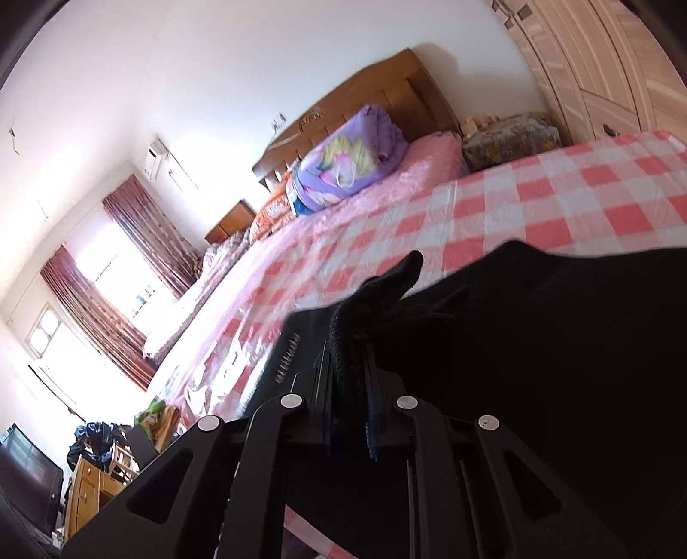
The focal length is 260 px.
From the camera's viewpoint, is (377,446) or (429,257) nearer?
(377,446)

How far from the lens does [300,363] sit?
268 mm

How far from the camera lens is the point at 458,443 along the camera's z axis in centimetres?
6.2

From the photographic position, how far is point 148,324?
10.130 feet

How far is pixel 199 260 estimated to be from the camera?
147.98 inches

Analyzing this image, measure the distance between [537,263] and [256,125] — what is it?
2.484 meters

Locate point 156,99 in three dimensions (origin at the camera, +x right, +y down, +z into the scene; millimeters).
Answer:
(-2335, -2260, 1977)

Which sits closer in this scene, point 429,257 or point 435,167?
point 429,257

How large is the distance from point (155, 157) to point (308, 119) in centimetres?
249.7

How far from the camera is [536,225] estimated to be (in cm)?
25.8

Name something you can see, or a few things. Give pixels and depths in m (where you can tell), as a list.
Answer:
- black pants [537,366]: 0.150 m
- cluttered wooden cabinet [99,477]

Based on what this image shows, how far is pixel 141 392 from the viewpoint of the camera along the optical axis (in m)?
2.560

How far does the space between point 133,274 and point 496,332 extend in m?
4.326

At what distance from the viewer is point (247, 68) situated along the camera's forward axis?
1552mm

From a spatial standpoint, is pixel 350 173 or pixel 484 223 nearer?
pixel 484 223

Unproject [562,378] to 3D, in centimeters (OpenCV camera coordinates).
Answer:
(15.0, 6.5, 12.9)

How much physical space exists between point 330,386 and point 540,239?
0.940ft

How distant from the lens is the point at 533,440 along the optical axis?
0.117m
